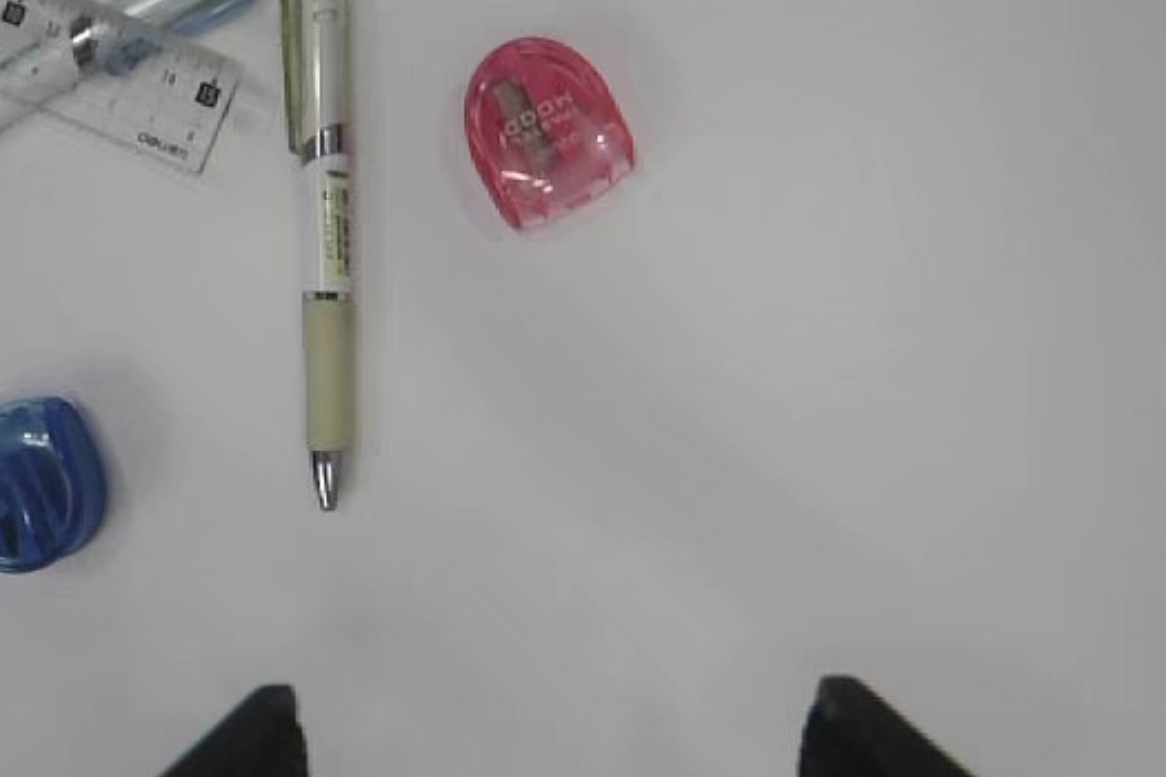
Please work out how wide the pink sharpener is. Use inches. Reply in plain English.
To grasp the pink sharpener, the gripper must open about 1.5in.

